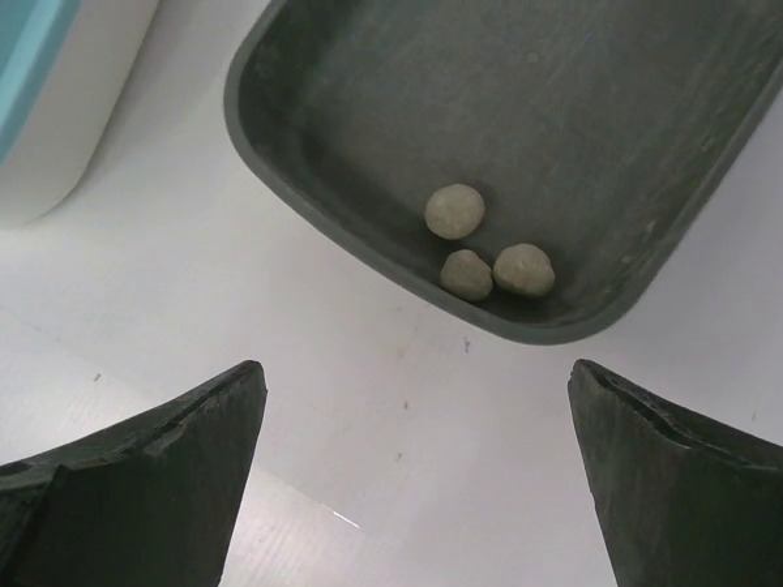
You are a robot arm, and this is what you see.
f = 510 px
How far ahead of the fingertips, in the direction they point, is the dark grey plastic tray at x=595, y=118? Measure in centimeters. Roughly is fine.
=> 22 centimeters ahead.
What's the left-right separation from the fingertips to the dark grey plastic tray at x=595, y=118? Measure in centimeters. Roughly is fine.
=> 12 centimeters to the right, roughly.
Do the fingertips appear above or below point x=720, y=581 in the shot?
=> In the shot, the fingertips are above point x=720, y=581.
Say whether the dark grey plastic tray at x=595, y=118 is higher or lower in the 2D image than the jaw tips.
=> The dark grey plastic tray at x=595, y=118 is higher in the 2D image.
